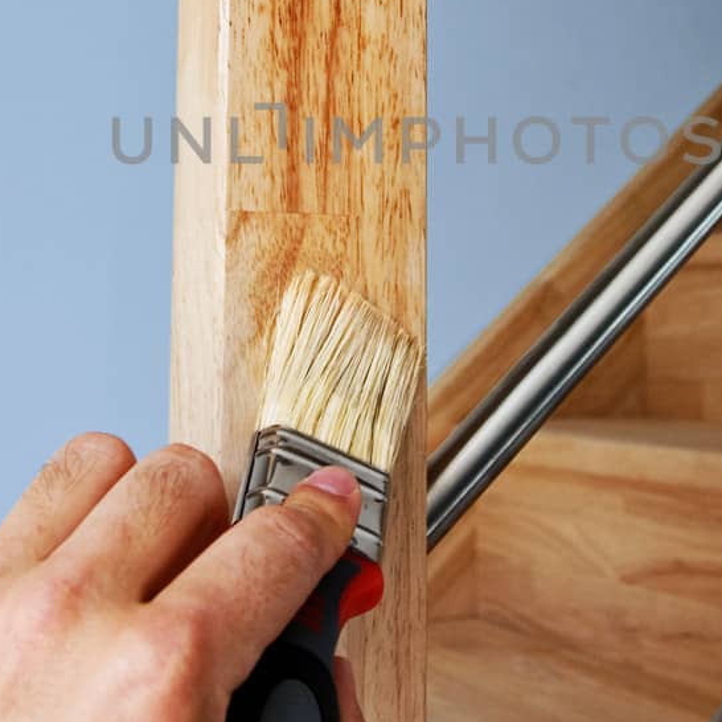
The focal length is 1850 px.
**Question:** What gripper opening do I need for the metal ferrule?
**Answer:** 4.6 centimeters.

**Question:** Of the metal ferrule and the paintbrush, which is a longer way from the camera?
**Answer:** The metal ferrule.

